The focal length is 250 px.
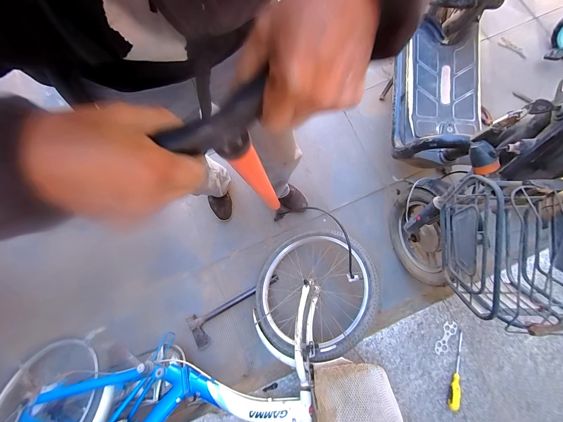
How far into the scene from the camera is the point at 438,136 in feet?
2.365

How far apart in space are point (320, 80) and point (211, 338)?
1.104 metres

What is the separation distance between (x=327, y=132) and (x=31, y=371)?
1.473m

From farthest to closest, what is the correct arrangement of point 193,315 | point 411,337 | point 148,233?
1. point 148,233
2. point 193,315
3. point 411,337

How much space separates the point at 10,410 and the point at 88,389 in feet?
0.880

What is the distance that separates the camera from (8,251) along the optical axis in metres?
1.067

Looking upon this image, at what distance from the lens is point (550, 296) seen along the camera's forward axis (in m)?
0.552

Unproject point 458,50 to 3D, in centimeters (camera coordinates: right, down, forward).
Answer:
(62.7, -56.9, 88.8)

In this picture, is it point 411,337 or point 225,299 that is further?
point 225,299

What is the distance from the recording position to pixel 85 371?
0.913m

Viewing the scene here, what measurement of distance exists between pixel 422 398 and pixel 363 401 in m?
0.350

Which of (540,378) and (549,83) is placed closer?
(540,378)

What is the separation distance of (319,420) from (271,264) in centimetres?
53.3

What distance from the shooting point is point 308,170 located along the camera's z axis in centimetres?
116.9

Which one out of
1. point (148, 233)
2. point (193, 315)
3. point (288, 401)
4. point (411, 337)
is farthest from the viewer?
point (148, 233)

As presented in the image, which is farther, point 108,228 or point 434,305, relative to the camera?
point 108,228

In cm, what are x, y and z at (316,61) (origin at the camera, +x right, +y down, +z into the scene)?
(2.2, -9.6, 16.0)

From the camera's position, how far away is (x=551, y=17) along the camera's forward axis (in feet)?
3.804

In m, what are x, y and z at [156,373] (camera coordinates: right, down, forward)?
(-0.421, 0.549, 0.842)

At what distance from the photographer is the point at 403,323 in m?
0.858

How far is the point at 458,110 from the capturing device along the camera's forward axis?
0.859m

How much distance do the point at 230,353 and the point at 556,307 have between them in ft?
3.296

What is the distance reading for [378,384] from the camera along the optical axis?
2.082 ft
